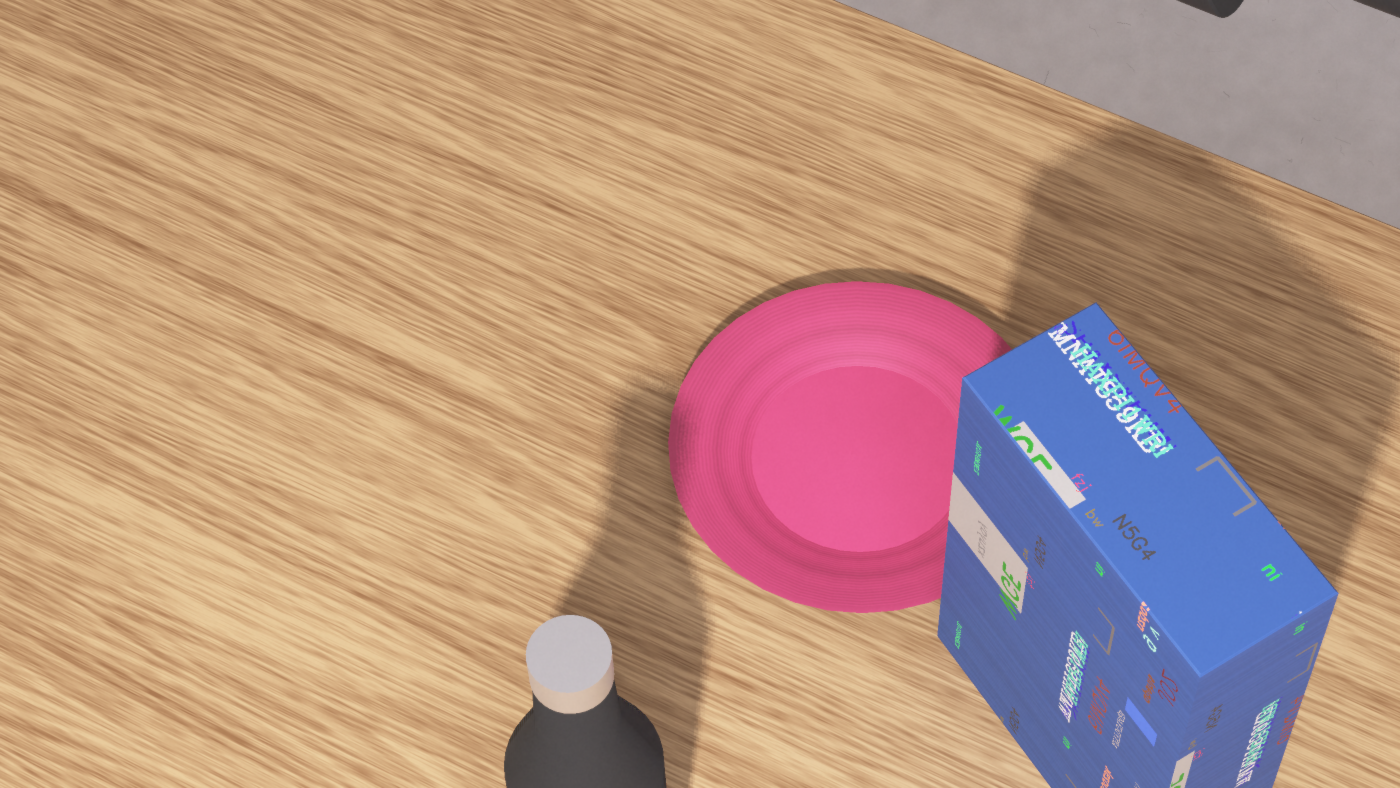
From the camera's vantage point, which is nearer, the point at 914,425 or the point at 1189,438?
the point at 1189,438

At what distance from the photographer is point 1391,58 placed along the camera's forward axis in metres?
2.247

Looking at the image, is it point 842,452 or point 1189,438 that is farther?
point 842,452

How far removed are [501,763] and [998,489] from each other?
0.267 metres

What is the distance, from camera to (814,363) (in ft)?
4.530

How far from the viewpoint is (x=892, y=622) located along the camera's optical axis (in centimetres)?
132.0

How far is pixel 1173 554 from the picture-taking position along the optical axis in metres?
1.089

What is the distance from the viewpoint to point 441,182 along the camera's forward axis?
144.4 centimetres

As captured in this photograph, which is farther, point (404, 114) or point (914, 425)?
point (404, 114)

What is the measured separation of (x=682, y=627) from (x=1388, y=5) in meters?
0.400

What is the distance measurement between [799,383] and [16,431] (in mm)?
355

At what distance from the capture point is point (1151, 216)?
142.5 cm

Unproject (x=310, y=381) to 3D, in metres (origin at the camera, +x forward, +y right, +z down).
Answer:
(1.389, -0.177, -0.006)

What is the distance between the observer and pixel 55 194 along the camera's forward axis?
144.6 cm

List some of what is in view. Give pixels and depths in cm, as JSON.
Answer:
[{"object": "box", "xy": [1120, 575], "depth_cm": 108.6}]

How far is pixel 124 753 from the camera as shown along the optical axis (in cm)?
129.6

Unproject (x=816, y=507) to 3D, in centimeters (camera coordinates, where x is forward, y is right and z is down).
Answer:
(134.5, 5.1, 5.0)

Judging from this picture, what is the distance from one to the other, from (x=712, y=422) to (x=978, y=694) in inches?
6.76
